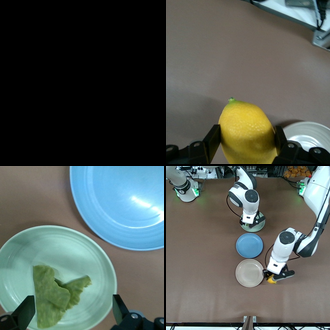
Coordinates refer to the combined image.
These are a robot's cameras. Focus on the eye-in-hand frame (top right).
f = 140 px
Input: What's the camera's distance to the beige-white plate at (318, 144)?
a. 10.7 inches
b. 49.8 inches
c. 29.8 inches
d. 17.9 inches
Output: a.
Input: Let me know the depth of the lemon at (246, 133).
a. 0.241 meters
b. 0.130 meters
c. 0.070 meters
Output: b.
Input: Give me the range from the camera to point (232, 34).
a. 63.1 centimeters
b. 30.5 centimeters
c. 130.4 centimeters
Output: b.
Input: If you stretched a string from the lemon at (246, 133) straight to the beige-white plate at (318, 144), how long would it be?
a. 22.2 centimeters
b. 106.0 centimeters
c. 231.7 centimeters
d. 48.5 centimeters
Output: a.
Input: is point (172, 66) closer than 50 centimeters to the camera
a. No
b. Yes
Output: b.
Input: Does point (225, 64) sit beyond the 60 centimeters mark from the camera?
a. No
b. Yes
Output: a.
